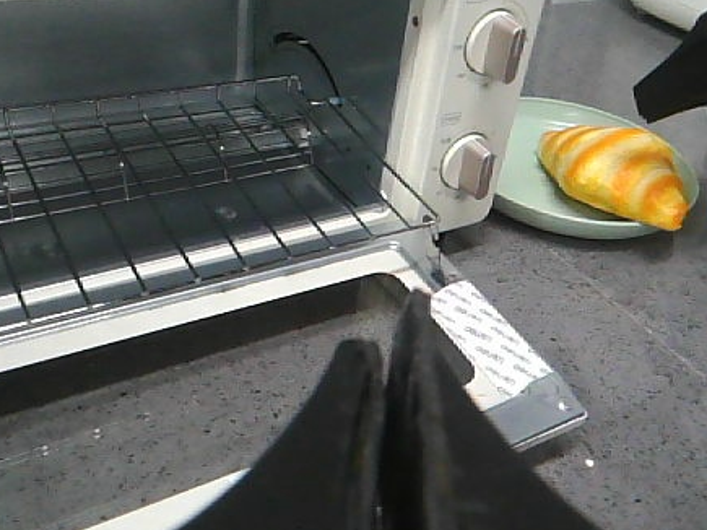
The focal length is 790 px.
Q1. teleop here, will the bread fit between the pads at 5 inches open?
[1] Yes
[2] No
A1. 1

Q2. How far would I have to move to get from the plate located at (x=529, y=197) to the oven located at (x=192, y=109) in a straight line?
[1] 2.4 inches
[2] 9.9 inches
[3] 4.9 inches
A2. 2

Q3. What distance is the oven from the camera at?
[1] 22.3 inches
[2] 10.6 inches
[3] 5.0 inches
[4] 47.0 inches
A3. 1

